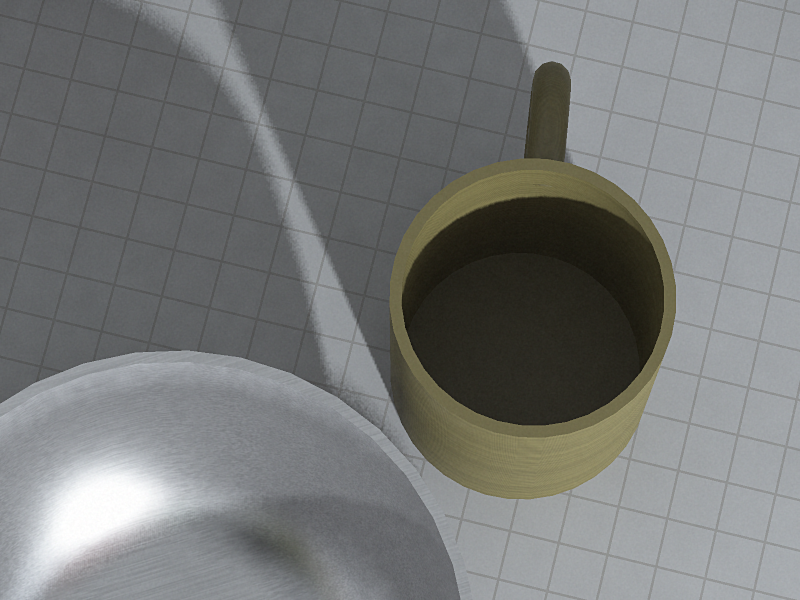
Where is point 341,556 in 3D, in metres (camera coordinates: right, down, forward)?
(-0.016, 0.069, 0.871)

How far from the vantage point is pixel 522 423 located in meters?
0.891

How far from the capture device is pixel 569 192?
833mm

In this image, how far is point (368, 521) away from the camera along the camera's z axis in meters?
0.861

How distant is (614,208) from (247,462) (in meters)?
0.125

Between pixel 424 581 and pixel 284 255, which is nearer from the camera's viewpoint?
pixel 424 581

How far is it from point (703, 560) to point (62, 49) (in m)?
0.230

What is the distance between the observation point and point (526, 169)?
2.685 feet

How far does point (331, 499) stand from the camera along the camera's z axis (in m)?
0.866

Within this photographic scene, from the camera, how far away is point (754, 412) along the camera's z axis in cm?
89.6

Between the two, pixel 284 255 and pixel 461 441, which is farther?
pixel 284 255

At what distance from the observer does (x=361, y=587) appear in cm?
86.9

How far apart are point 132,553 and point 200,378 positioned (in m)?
0.063

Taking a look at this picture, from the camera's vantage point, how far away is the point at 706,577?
2.904ft

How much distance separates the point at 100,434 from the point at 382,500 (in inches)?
3.05

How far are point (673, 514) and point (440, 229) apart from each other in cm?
11.1

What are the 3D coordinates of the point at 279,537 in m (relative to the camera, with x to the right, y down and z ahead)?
(-0.032, 0.064, 0.879)

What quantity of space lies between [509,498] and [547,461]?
0.180 feet

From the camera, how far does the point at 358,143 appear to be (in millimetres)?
913

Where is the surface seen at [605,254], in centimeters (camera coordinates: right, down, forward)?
(5.5, -1.2, 86.9)
